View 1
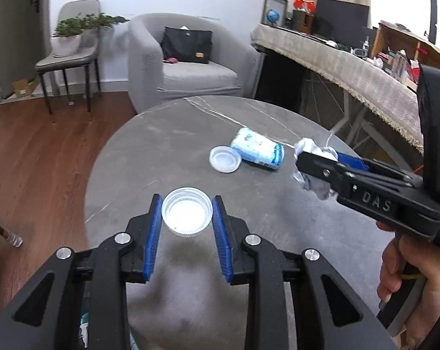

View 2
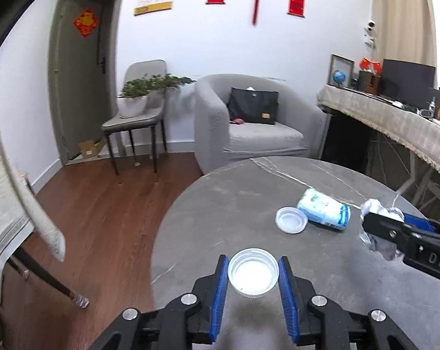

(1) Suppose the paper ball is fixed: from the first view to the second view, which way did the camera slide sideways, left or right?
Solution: left
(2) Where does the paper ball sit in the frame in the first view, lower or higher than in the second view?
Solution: higher
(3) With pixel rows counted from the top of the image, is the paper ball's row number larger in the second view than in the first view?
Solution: yes
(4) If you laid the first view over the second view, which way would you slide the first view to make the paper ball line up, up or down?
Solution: down
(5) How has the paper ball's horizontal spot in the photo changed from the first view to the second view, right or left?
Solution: right
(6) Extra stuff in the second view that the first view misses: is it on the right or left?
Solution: left
